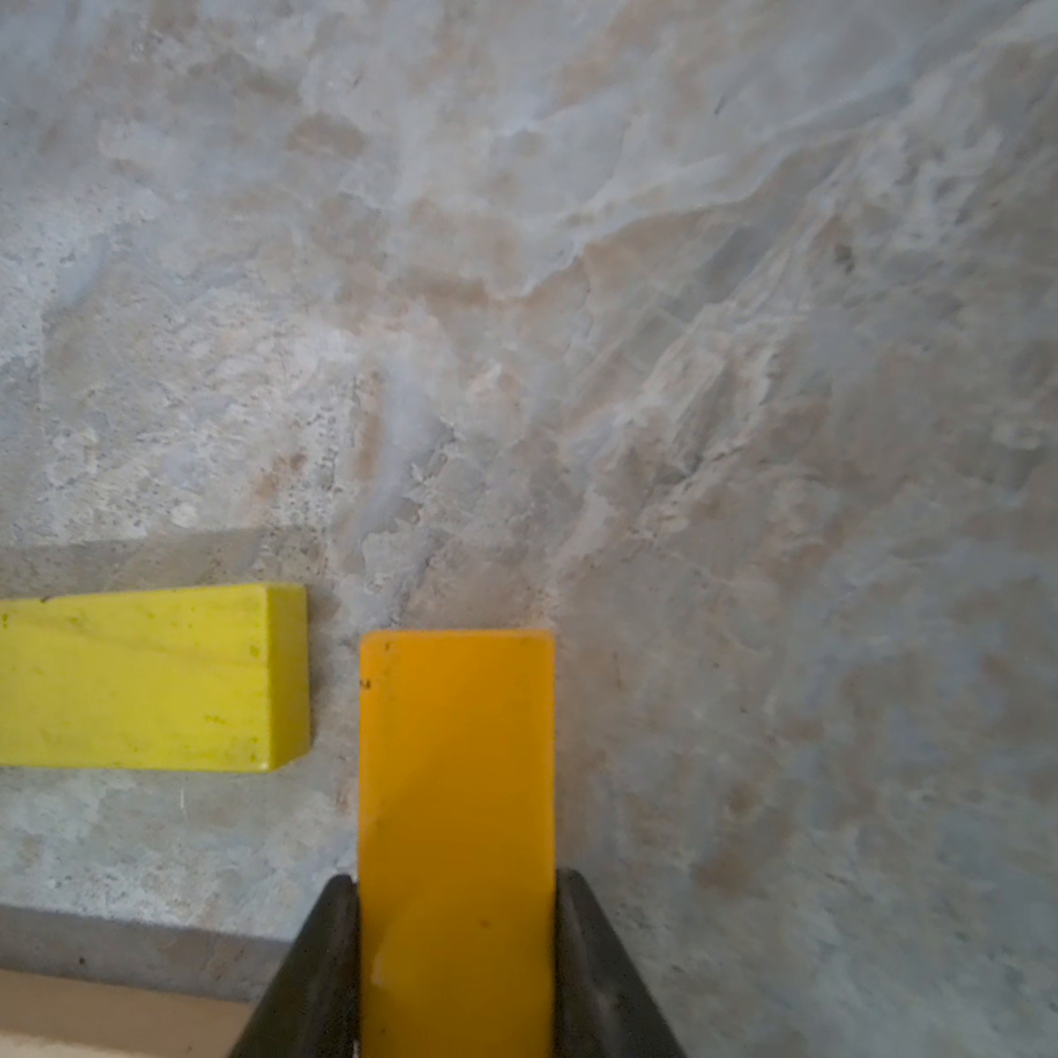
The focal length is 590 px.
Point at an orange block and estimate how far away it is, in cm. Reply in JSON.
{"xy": [456, 761], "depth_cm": 8.3}
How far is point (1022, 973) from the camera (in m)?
0.083
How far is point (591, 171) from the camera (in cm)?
10.3
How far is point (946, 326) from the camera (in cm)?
8.8
